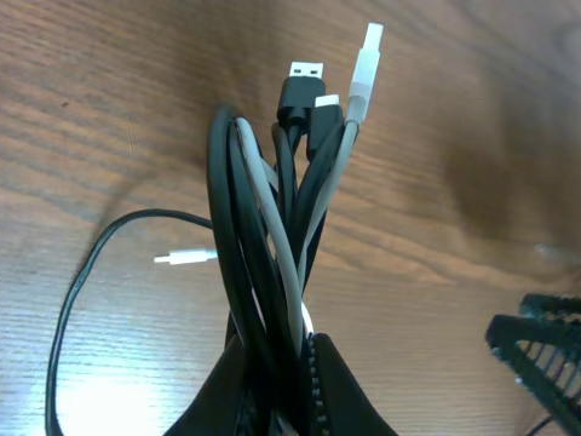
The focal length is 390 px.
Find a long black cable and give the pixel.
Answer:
(65,315)

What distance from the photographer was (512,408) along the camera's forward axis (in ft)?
1.273

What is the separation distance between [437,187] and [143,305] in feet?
0.824

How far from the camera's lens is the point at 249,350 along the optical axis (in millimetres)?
76

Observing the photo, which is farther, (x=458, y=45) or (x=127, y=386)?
(x=458, y=45)

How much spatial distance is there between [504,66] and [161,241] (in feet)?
1.124

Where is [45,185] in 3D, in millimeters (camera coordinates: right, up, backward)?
(-141, 18, -223)

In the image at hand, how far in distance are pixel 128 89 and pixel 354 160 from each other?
0.543ft

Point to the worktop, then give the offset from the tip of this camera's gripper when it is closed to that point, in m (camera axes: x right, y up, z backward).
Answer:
[4, 133], offset (-0.156, 0.080, -0.118)

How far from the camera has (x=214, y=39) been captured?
25.8 centimetres

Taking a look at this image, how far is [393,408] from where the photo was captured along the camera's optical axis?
33.0 cm

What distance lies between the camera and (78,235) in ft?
0.755

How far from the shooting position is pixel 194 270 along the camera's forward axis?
0.259m

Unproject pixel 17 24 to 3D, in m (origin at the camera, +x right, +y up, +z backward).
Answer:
(-0.152, 0.107, -0.214)

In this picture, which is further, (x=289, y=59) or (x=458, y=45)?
(x=458, y=45)

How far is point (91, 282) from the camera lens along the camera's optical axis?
234mm

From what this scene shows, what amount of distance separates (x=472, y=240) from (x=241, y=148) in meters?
0.320

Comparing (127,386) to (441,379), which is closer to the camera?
(127,386)

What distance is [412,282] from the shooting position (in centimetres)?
33.2
